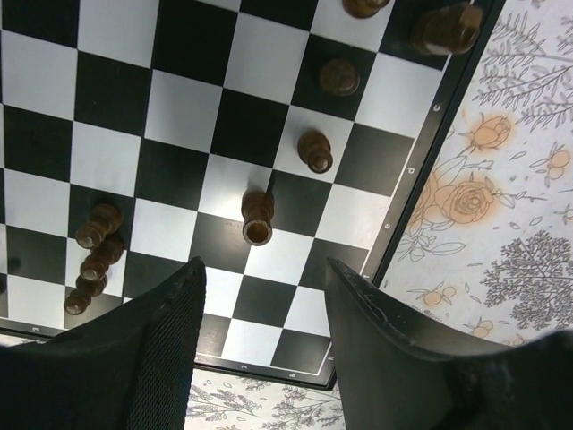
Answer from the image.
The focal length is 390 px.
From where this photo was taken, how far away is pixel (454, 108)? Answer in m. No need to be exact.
0.19 m, roughly.
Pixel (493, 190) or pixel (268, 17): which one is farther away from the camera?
Pixel (493, 190) is further away.
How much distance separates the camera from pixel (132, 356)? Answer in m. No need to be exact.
Roughly 0.07 m.
